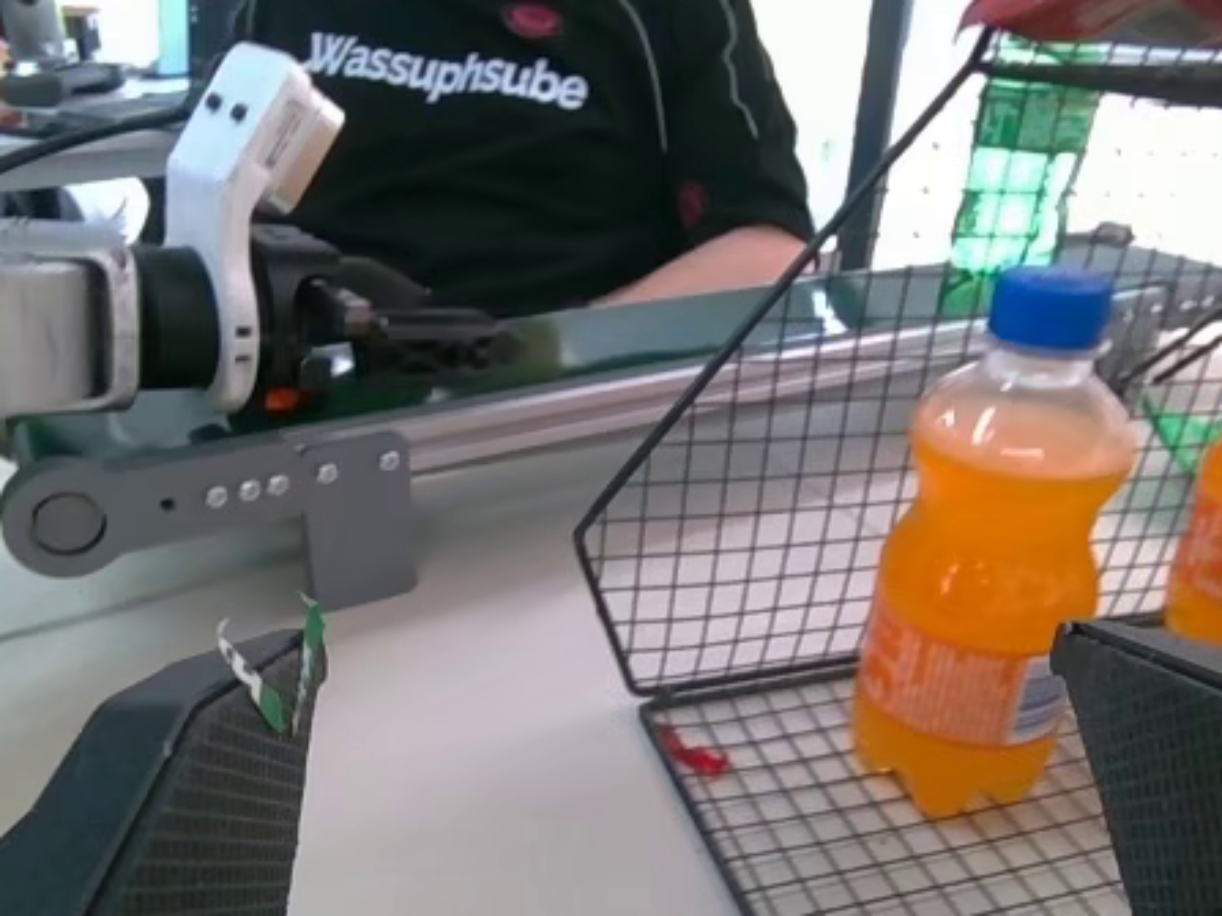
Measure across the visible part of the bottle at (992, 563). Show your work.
Physical size ~ 16.9 cm
Opposite edges: (927, 816), (1068, 270)
Size in the image = sqrt((1068 - 927)**2 + (816 - 270)**2) = 564 px
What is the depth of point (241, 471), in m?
0.389
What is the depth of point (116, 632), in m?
0.434
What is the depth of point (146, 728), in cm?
7.5
